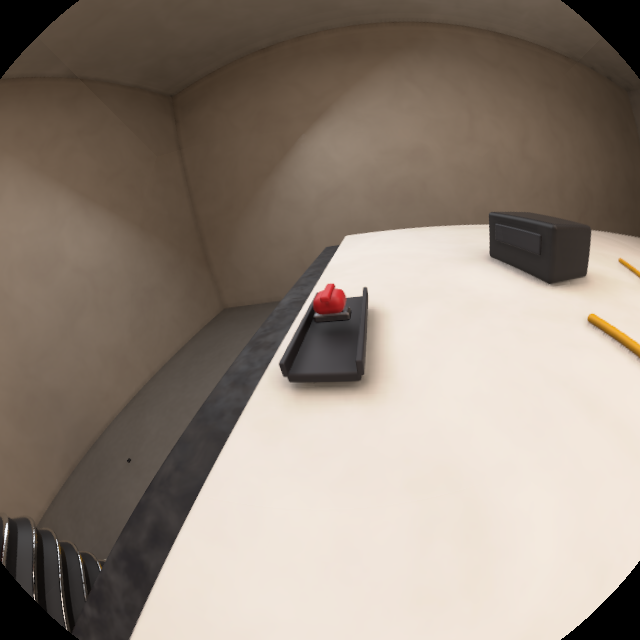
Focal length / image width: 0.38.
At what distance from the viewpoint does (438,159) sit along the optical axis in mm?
1711

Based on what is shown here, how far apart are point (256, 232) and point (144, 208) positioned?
4.041 ft

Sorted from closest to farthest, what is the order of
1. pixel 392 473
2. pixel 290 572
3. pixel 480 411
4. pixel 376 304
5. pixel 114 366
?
pixel 290 572 → pixel 392 473 → pixel 480 411 → pixel 376 304 → pixel 114 366

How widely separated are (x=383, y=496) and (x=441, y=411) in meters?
0.104

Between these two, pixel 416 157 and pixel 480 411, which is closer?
pixel 480 411

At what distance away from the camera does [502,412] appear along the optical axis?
180 mm

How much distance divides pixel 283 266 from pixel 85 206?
2.076 metres

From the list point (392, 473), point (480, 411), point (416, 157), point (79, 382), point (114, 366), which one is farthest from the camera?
point (416, 157)

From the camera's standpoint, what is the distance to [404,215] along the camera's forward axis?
2056mm

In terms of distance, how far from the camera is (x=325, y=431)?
22.3 centimetres

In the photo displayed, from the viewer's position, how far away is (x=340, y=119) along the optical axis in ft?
5.595

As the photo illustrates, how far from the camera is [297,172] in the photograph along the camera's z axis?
2041mm

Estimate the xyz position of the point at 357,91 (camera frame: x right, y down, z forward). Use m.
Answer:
(0.351, -2.141, 1.521)

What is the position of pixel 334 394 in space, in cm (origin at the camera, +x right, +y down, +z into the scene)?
(1.7, 8.6, 26.8)

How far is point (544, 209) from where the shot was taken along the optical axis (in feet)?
5.212

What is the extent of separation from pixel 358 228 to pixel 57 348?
8.972 feet

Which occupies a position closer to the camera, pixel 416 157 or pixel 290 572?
pixel 290 572

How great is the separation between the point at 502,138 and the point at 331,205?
1.964 m

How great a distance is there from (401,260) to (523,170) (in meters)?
2.388

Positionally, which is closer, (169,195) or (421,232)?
(421,232)

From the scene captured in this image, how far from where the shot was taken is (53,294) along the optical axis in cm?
91.0

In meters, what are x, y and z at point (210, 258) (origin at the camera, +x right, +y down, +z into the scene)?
(-1.335, -0.750, 2.673)

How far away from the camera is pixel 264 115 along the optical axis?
5.811 ft
